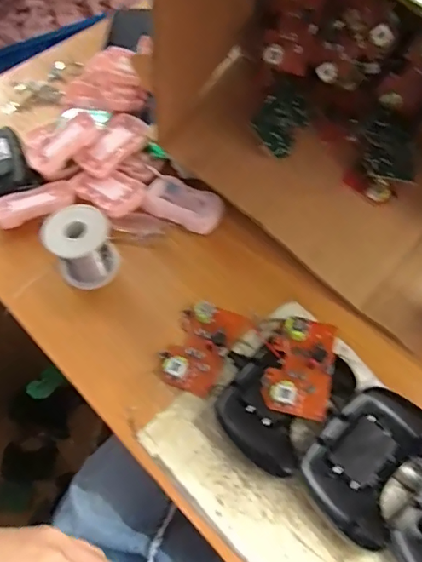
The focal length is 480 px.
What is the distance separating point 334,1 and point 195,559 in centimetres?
56.8

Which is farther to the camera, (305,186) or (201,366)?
(305,186)

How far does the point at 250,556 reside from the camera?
37.5cm

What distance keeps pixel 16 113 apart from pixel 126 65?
17.9 centimetres

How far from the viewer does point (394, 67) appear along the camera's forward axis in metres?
0.54

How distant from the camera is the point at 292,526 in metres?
0.39

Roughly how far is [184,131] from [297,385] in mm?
295

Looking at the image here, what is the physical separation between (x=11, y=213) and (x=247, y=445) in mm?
355

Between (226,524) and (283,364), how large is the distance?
5.60 inches

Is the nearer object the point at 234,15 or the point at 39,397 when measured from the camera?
the point at 234,15

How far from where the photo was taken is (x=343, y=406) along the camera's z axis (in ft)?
1.39

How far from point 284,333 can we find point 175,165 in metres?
0.24

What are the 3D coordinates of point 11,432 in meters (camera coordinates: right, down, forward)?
(-0.473, 0.359, 1.144)

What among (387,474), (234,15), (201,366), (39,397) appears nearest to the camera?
(387,474)

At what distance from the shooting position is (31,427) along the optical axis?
115.4cm

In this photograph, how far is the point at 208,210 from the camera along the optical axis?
1.761 feet

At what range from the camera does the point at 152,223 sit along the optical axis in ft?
1.77

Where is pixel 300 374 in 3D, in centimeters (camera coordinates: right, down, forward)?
(8.1, 8.4, 43.2)

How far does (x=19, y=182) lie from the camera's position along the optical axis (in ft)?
1.84

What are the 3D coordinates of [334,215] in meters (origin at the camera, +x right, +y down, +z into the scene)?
(0.135, -0.071, 0.522)

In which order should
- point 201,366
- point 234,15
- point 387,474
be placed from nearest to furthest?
1. point 387,474
2. point 201,366
3. point 234,15

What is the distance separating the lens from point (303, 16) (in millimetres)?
517

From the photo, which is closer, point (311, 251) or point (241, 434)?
point (241, 434)
